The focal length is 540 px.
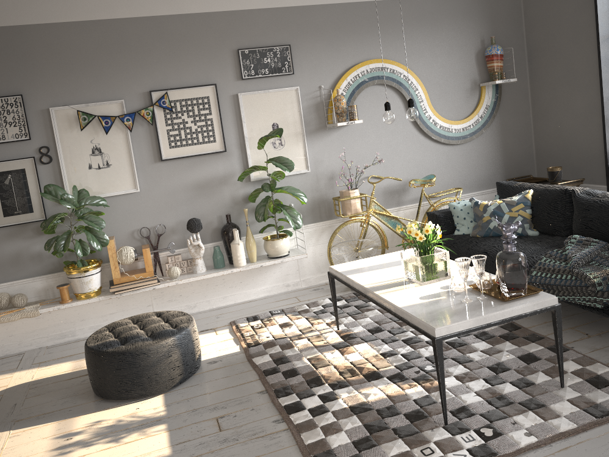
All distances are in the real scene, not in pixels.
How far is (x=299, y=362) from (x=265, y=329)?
72cm

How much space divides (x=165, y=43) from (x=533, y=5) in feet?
12.2

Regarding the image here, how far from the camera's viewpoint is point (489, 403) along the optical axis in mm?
2812

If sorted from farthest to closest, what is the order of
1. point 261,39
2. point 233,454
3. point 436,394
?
point 261,39 → point 436,394 → point 233,454

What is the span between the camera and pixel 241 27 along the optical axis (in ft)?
15.5

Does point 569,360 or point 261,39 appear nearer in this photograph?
point 569,360

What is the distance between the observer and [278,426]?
289 cm

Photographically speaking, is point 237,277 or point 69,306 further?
point 237,277

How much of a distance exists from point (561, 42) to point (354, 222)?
2.71 meters

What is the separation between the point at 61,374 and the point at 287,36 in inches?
132

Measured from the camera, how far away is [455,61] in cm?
542

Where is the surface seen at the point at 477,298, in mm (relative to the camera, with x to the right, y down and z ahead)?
(912, 365, 2882)

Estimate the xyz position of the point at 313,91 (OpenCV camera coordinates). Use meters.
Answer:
(0.08, -1.29, 5.01)

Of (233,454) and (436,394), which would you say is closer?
(233,454)

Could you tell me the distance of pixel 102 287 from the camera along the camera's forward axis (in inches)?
184

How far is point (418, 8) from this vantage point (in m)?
5.22

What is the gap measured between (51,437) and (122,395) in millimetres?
433

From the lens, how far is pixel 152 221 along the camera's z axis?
15.5ft

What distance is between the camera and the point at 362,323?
13.5ft

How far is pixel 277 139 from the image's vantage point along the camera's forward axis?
16.2 ft

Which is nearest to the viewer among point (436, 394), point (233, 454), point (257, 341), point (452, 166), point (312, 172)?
point (233, 454)

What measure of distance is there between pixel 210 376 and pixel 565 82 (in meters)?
4.33

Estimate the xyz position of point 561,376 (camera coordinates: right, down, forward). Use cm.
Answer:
(132, 76, 285)
